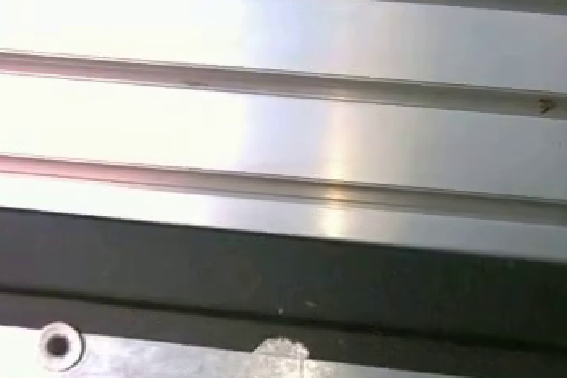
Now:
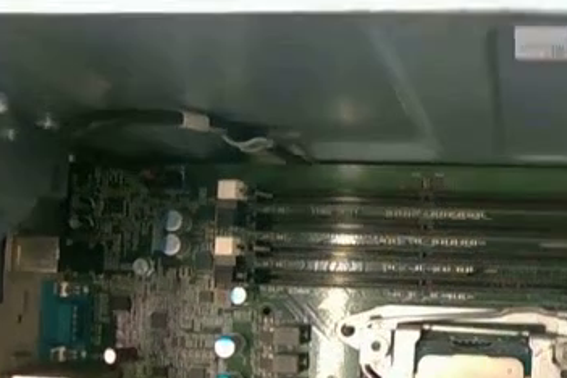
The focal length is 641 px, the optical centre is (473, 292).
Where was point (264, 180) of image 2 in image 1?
hidden
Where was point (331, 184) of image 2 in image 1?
hidden
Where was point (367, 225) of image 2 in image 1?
out of view
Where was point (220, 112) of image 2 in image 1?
hidden
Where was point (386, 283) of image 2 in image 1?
out of view
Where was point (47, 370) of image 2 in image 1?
out of view
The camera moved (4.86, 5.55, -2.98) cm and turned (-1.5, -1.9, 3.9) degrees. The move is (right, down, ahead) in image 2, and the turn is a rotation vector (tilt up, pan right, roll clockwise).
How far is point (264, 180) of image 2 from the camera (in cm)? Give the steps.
Match in image 1: hidden, so can't triangulate
Estimated depth ≈ 24.6 cm
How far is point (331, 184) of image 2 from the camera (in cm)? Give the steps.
Match in image 1: hidden, so can't triangulate
Estimated depth ≈ 24.5 cm
